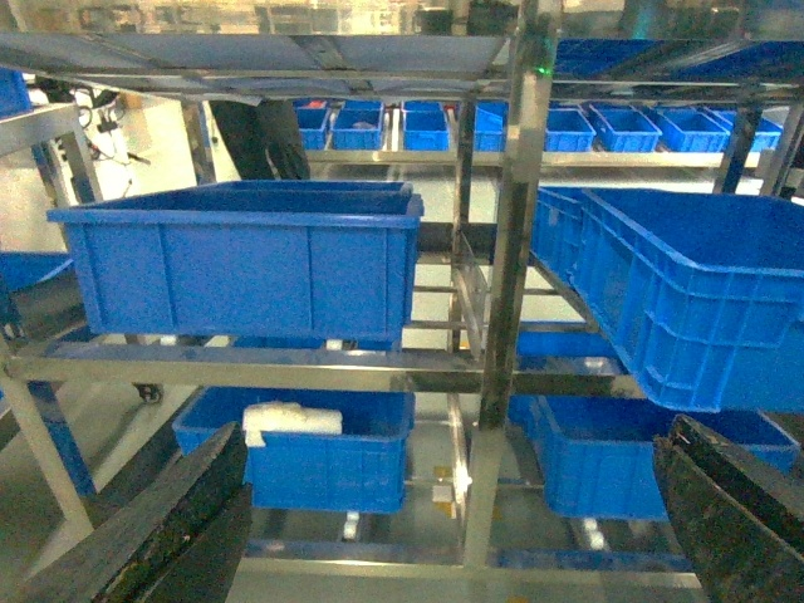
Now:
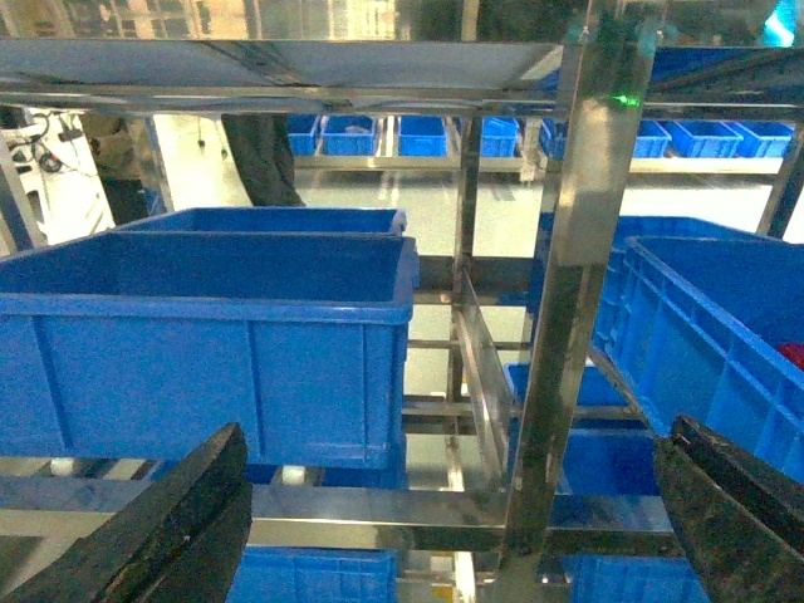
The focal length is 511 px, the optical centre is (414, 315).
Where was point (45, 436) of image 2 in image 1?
[160, 317]
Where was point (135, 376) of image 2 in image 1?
[226, 270]
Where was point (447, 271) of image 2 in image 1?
[447, 236]
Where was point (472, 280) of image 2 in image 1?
[468, 240]
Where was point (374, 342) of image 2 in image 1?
[393, 242]
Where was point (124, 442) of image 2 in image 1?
[217, 322]
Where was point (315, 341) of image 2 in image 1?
[353, 242]
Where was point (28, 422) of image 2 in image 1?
[147, 306]
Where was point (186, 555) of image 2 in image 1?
on the gripper
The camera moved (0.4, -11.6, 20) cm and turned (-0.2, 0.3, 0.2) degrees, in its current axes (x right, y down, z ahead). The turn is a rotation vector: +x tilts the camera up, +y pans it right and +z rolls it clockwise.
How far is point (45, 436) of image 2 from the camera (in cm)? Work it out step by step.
Match in image 1: (160, 317)
Lens distortion: small
Without the rotation = (160, 317) rotated by (0.2, -0.3, -0.2) degrees = (157, 316)
Shift in y = 316 - 436 = -120 px
Pixels from centre = 316 - 315 = 1 px
Depth = (focal length * move down - pixels from centre * move ahead) / shift = (511 * (-11.6) - 1 * 20) / (-120) = (-5927.6 - 20) / (-120) = -5947.6 / (-120) = 49.6 cm
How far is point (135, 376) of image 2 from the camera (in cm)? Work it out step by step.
Match in image 1: (226, 270)
Lens distortion: small
Without the rotation = (226, 270) rotated by (0.2, -0.3, -0.2) degrees = (223, 269)
Shift in y = 269 - 376 = -107 px
Pixels from centre = 269 - 315 = -46 px
Depth = (focal length * move down - pixels from centre * move ahead) / shift = (511 * (-11.6) - (-46) * 20) / (-107) = (-5927.6 - (-920)) / (-107) = -5007.6 / (-107) = 46.8 cm
